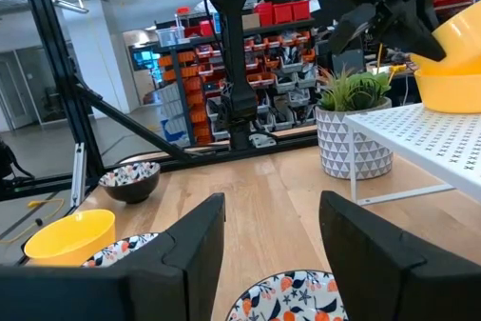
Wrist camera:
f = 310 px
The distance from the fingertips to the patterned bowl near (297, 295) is 7.6 in.
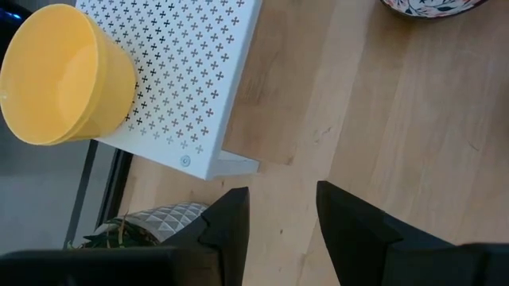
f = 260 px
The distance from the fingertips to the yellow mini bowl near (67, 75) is 10.4 in.
